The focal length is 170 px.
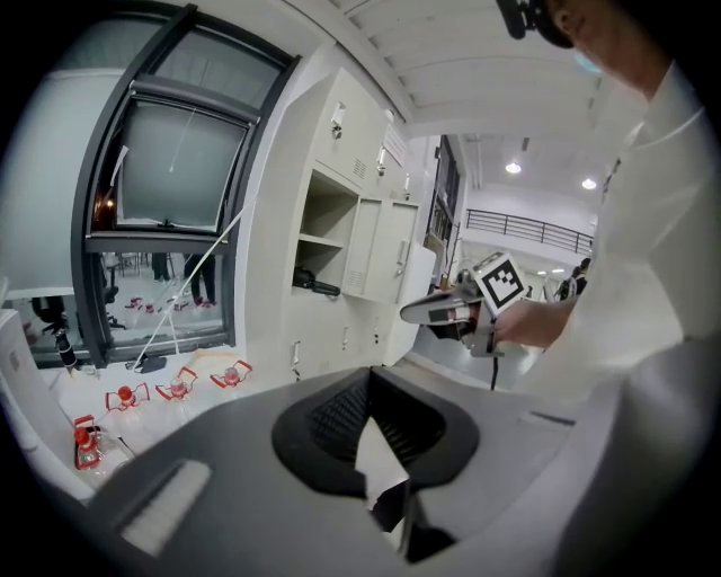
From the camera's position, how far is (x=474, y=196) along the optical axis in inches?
196.19

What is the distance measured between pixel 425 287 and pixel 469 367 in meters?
0.973

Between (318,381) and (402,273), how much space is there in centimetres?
61.1

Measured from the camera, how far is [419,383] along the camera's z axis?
0.084 metres

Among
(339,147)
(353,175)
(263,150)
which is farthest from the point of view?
(263,150)

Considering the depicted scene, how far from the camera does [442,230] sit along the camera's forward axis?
4.172m

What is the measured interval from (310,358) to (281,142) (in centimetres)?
94.7

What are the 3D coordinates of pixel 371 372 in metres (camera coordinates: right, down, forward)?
(0.005, 0.055, 0.102)

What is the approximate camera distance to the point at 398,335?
1329 mm

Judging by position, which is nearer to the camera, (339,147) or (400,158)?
(339,147)

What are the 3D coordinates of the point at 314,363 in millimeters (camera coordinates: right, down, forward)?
(-214, 337, 699)

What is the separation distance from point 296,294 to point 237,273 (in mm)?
642

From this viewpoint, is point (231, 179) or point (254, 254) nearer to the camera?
point (254, 254)

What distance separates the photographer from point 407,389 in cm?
7.8

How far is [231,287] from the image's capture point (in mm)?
911

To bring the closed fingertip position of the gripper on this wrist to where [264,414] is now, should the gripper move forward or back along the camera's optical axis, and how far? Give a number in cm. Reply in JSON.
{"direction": "back", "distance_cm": 5.7}

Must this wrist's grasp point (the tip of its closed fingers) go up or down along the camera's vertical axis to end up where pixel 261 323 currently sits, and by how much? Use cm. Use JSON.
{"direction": "down", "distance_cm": 9.7}

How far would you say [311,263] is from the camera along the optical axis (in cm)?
88.0

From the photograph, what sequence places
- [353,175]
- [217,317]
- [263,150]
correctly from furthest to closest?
[217,317]
[263,150]
[353,175]

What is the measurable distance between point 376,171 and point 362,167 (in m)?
0.103

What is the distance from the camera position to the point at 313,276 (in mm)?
697

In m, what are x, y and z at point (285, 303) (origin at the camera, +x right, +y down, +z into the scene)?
(-0.252, 0.053, 0.522)

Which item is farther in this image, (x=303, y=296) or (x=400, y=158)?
(x=400, y=158)

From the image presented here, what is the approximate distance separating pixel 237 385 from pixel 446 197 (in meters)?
5.236

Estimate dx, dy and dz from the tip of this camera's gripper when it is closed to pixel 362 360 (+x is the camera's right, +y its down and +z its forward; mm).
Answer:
(-16, 411, 924)

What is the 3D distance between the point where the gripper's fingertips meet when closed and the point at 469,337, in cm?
21.1

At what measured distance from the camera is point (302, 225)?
92.9 centimetres
